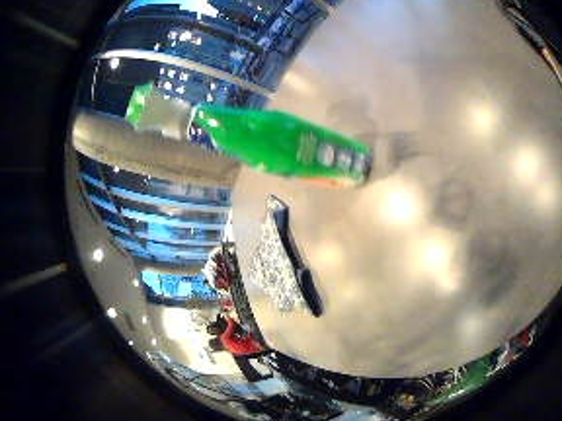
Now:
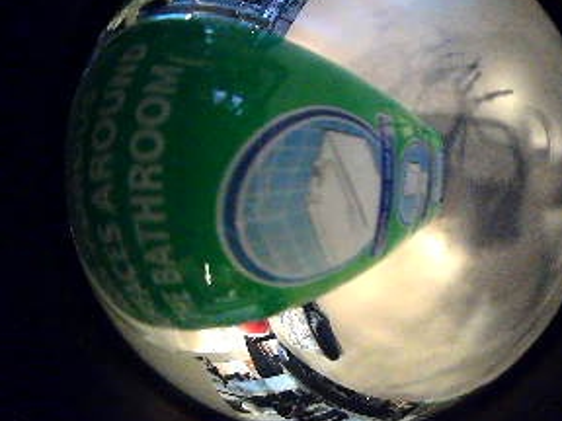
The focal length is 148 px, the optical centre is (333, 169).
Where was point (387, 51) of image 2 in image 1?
[339, 102]
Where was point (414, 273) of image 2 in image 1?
[351, 204]
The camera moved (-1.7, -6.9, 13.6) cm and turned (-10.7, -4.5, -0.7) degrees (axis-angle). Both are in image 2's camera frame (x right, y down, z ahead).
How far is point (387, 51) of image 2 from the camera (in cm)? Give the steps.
Match in image 1: (339, 102)
Lens distortion: too large to triangulate
Depth by eye: about 11.6 cm
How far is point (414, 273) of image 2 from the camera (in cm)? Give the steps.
Match in image 1: (351, 204)
Lens distortion: too large to triangulate
Depth by eye: about 8.8 cm
